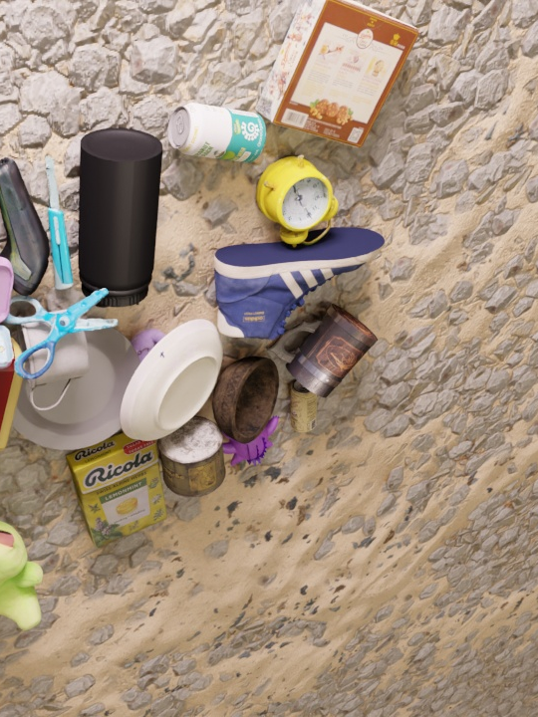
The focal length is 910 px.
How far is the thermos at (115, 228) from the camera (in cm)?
100.2
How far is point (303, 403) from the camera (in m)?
1.330
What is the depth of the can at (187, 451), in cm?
127.1
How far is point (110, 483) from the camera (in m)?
1.262
